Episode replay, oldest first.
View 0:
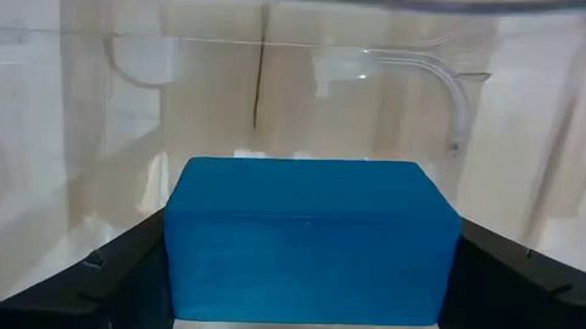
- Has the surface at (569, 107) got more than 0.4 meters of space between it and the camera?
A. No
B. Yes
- A
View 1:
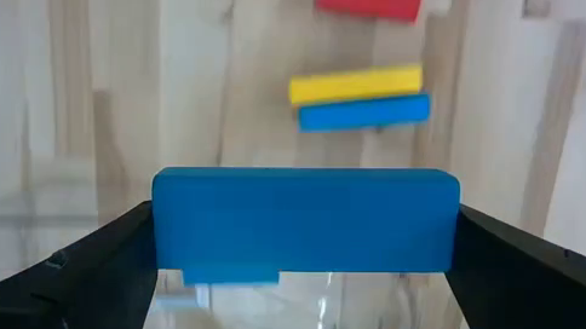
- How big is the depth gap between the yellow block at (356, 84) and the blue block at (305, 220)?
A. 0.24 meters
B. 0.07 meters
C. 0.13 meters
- C
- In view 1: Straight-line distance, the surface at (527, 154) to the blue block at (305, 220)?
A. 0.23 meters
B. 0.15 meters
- A
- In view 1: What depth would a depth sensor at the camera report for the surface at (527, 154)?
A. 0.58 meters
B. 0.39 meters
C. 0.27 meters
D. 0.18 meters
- C
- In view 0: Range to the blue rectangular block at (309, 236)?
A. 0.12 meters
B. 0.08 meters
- B
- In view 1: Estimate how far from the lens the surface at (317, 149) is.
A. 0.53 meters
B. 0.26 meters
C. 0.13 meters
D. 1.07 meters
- B
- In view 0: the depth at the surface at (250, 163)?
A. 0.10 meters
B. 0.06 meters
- A
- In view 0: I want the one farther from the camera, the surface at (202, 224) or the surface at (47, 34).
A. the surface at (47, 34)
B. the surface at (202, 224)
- A
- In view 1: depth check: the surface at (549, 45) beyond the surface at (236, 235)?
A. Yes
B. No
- A
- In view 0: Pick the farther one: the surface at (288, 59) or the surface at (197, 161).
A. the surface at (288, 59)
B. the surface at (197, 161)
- A
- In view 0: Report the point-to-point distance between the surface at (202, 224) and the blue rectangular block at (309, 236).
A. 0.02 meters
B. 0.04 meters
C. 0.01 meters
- A
